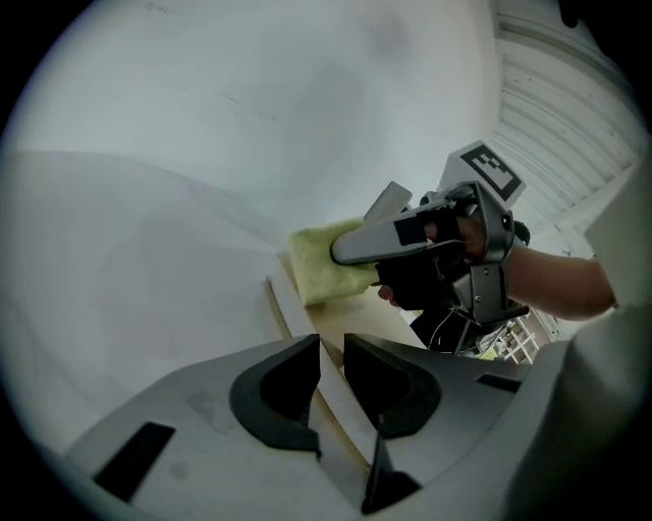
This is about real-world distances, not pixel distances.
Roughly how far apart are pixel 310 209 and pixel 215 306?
0.484m

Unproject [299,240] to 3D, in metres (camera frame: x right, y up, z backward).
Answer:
(-0.027, 0.017, -0.138)

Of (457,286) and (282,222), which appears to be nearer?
(457,286)

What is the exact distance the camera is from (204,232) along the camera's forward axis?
16.7 centimetres

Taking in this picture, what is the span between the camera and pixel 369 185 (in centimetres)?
61.4

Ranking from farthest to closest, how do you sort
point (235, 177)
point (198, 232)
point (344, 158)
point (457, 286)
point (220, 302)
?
point (344, 158), point (235, 177), point (198, 232), point (220, 302), point (457, 286)

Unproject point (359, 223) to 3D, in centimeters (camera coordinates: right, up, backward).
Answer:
(2.8, 3.4, -14.0)

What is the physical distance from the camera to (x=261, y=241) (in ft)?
0.739

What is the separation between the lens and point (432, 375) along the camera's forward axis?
43mm

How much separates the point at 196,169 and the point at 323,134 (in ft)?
1.119

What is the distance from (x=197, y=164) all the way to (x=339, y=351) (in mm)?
443

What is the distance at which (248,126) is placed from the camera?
0.848 feet

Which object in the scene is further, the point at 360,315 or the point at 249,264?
the point at 249,264

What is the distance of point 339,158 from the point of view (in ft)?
1.470

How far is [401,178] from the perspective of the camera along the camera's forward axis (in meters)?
0.691

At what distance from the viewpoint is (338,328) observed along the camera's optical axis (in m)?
0.124

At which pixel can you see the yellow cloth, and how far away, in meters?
(321,267), 0.137 meters

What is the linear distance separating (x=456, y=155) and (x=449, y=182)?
28mm
